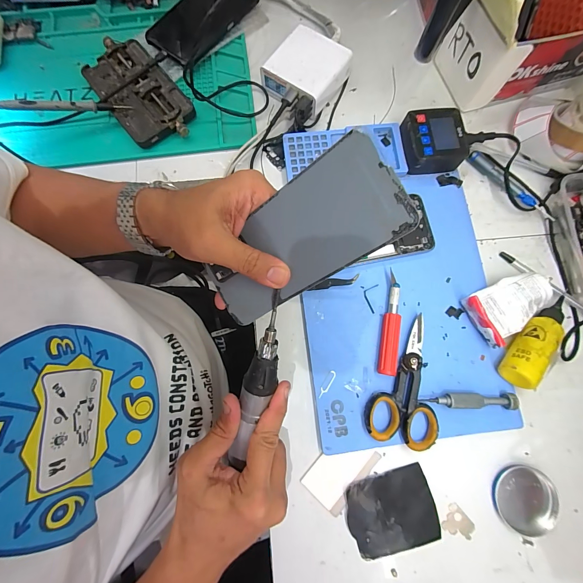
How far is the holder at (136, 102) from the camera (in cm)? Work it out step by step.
Edges: (103, 40), (186, 134)
Real size across the line of sight ≈ 16.6 cm
Size in the image = √((186 - 103)² + (134 - 40)²) = 125 px
Focal length ≈ 300 px
Distance = focal length · real size / size in the image = 300 · 16.6 / 125 = 39.8 cm
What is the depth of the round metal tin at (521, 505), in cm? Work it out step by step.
Edges: (525, 464), (525, 537)
Real size across the line of sight ≈ 7.6 cm
Size in the image = 537 - 464 = 73 px
Distance = focal length · real size / size in the image = 300 · 7.6 / 73 = 31.2 cm
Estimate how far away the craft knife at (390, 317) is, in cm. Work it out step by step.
Edges: (393, 272), (381, 374)
Real size across the line of sight ≈ 11.6 cm
Size in the image = √((393 - 381)² + (374 - 272)²) = 103 px
Distance = focal length · real size / size in the image = 300 · 11.6 / 103 = 33.8 cm
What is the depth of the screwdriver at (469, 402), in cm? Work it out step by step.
Edges: (418, 399), (519, 402)
Real size across the line of sight ≈ 10.8 cm
Size in the image = √((519 - 418)² + (402 - 399)²) = 101 px
Distance = focal length · real size / size in the image = 300 · 10.8 / 101 = 32.1 cm
